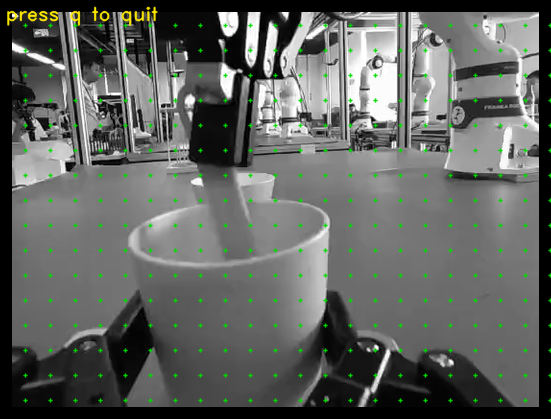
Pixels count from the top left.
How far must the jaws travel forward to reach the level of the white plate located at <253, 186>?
33.3 cm
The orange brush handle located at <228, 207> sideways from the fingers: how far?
0.4 cm left
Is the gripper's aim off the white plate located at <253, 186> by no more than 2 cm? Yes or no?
yes
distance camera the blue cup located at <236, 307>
10.0 cm
